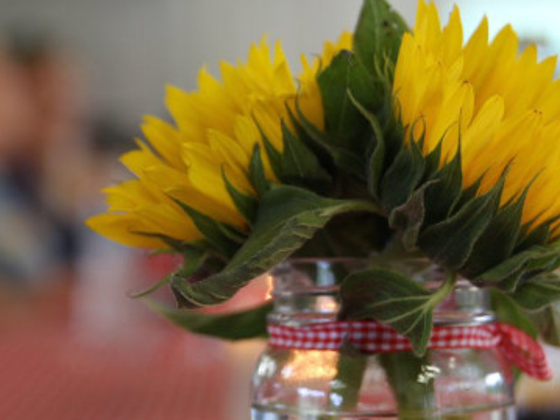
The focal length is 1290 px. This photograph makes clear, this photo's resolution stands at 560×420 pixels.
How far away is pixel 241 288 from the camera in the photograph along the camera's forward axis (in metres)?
0.43

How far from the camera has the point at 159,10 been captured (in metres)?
8.32

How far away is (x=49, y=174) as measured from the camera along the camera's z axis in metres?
5.38

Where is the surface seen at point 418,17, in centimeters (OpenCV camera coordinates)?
(5, -6, 42)

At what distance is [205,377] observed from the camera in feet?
5.04

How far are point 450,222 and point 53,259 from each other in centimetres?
463

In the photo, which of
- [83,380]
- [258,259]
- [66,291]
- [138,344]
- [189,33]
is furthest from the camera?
[189,33]

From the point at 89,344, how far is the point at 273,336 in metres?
1.45

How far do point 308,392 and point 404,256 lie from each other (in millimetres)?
58

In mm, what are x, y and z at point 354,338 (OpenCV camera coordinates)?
(25, 43, 434)

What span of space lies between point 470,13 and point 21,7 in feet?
10.1

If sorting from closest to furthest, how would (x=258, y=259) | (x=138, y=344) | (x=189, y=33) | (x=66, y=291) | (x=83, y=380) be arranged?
(x=258, y=259) → (x=83, y=380) → (x=138, y=344) → (x=66, y=291) → (x=189, y=33)

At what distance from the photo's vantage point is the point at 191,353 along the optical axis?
173cm

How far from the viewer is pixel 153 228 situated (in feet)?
1.47

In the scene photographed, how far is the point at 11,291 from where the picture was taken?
346 centimetres

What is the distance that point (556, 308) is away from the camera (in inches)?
18.7

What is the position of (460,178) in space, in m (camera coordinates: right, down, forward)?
(0.06, -0.01, 0.41)

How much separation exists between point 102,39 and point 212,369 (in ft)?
22.9

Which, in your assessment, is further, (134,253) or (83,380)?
(134,253)

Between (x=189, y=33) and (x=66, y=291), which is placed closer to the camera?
(x=66, y=291)

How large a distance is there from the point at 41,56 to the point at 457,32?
523cm

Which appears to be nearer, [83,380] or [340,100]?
[340,100]

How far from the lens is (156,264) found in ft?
5.26
